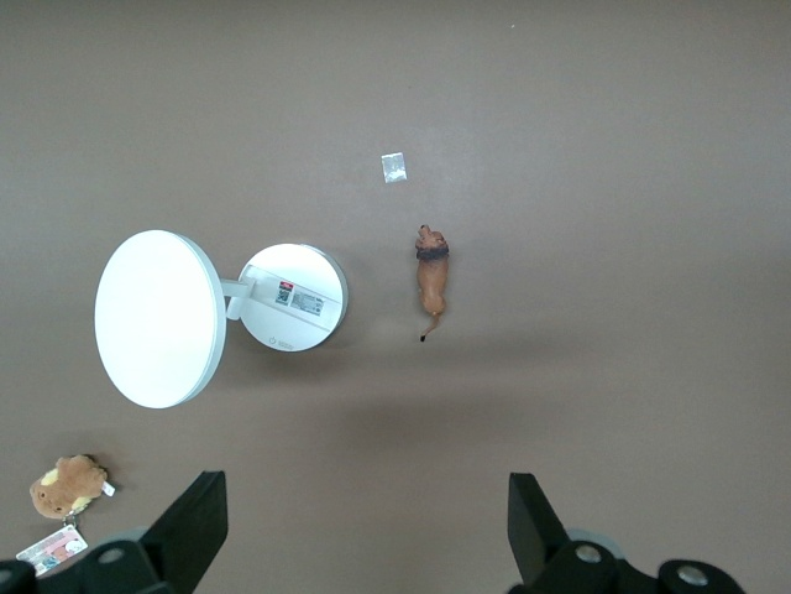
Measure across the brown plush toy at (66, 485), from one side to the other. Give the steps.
True size ≈ 5.7 cm
Opposite edges: (52, 470), (85, 505)
Size in the image = √((85 − 52)² + (505 − 470)²) = 48 px
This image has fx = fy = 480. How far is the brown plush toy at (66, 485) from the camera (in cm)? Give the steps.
Distance = focal length × true size / size in the image = 480 × 5.7 / 48 = 57.0 cm
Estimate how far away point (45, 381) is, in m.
0.577
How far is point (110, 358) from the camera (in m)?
0.327
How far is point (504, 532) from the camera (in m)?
0.570
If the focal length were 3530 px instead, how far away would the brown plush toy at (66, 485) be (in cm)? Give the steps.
Distance = focal length × true size / size in the image = 3530 × 5.7 / 48 = 419.2 cm
